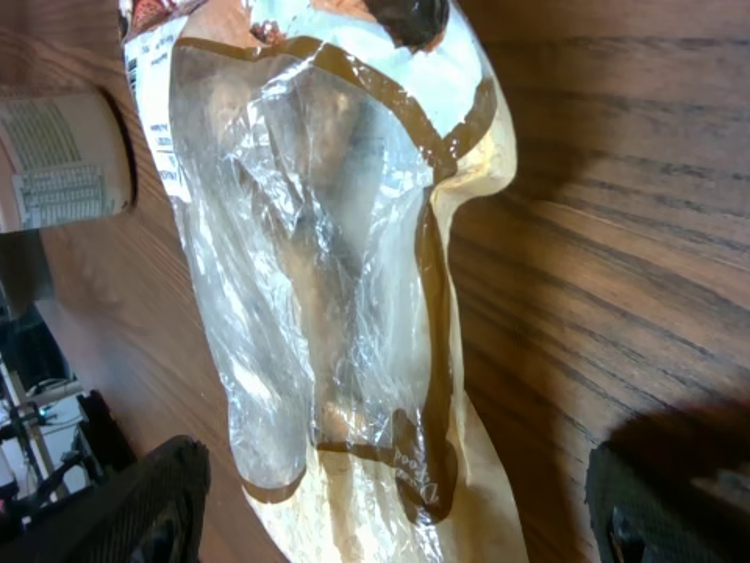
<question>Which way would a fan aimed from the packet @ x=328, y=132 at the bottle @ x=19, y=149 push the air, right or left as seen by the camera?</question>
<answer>Left.</answer>
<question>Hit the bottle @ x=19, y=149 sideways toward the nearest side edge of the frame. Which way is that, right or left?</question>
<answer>Left.</answer>
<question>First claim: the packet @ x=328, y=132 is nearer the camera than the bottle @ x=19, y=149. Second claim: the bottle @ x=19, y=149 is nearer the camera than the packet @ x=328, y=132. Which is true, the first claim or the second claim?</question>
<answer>The first claim.</answer>
